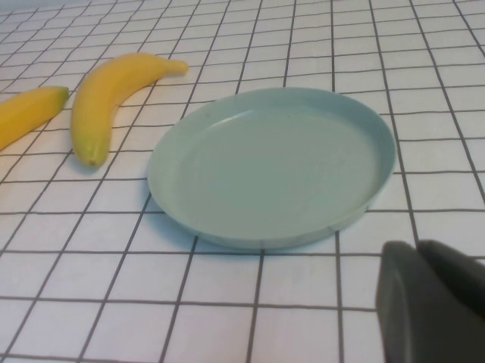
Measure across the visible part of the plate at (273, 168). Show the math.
True size ≈ 18.5 cm
Opposite edges: (148, 168), (392, 168)
Size in the image = 392 - 148 = 244 px
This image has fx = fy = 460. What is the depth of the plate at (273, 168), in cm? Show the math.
Distance from the camera = focal length · true size / size in the image = 460 · 18.5 / 244 = 34.9 cm
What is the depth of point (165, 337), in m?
0.267
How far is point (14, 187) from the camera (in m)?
0.401
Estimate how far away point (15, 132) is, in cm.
45.1
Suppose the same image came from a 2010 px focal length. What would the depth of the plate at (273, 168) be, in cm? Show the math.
Distance from the camera = focal length · true size / size in the image = 2010 · 18.5 / 244 = 152.4 cm
